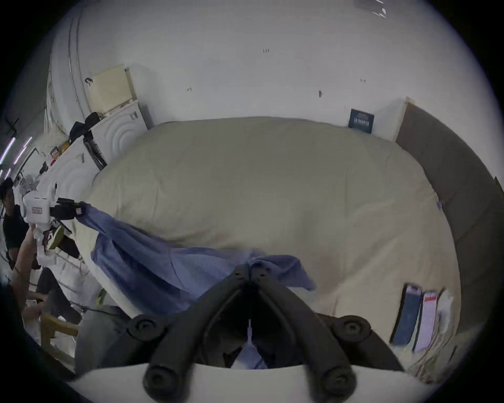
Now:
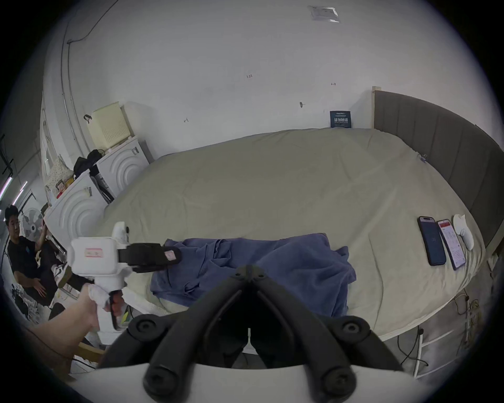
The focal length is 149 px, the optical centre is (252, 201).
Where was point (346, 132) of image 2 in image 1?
[364, 140]
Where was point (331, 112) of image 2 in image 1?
[353, 111]
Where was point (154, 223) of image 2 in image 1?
[127, 210]
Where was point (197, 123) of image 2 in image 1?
[201, 94]
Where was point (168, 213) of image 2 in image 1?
[141, 202]
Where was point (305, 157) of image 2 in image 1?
[305, 163]
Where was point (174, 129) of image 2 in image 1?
[176, 96]
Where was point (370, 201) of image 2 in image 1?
[360, 251]
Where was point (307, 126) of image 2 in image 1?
[322, 119]
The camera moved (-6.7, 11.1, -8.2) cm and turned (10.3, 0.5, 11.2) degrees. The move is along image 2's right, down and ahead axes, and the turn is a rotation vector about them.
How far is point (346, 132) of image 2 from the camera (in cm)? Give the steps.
Match in image 1: (364, 140)
Lens distortion: too large to triangulate
Depth ≈ 77.9 cm
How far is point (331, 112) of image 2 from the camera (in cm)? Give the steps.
Match in image 1: (353, 111)
Lens distortion: too large to triangulate
Depth ≈ 90.5 cm
